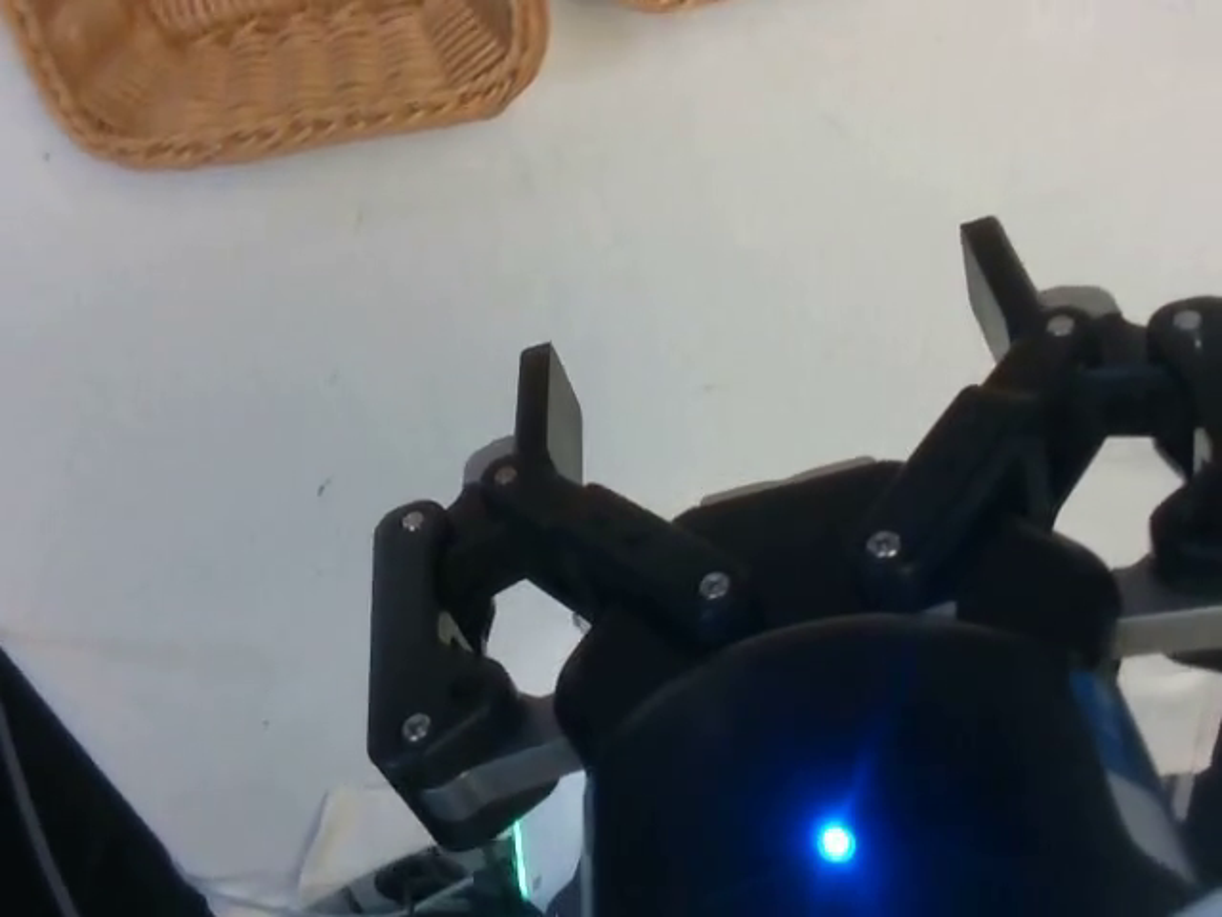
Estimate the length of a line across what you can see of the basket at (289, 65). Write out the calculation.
Real size ≈ 18.3 cm
Opposite edges: (37, 84), (527, 84)
Size in the image = 527 - 37 = 490 px
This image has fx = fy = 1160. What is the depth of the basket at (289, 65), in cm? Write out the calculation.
Depth = focal length * real size / size in the image = 1160 * 18.3 / 490 = 43.3 cm
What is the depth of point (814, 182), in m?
0.570
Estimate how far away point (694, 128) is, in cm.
54.5
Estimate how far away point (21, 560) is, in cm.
66.5
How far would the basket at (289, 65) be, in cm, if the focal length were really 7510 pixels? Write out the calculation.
Depth = focal length * real size / size in the image = 7510 * 18.3 / 490 = 280.5 cm
